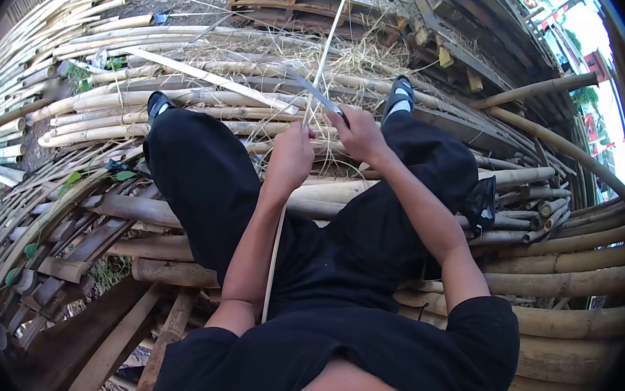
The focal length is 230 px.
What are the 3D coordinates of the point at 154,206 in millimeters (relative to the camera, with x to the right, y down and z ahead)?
(-358, 26, 428)

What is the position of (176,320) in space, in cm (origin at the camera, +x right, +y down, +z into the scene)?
(-32.4, 30.1, 41.5)

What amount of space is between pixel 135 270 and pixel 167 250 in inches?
4.50

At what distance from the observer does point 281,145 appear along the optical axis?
330mm

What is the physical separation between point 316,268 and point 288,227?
0.10 meters

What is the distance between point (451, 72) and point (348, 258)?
160.2 centimetres

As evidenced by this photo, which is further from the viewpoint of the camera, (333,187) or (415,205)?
(333,187)

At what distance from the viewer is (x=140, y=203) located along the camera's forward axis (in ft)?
1.37

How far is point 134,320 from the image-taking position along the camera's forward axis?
369 millimetres

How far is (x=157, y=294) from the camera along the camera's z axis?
0.51 m

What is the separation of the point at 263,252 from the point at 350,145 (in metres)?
0.22

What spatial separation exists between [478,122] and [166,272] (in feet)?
4.85

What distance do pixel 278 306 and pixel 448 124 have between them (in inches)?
38.51

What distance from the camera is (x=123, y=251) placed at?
0.45 meters

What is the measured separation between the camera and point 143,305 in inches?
17.07

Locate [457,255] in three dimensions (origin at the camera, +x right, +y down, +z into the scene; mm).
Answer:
(240, 100, 313)

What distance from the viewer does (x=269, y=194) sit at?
31.7 cm

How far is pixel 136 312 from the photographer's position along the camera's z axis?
0.40 metres

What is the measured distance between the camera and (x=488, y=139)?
937 mm

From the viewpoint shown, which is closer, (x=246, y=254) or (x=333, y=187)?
(x=246, y=254)
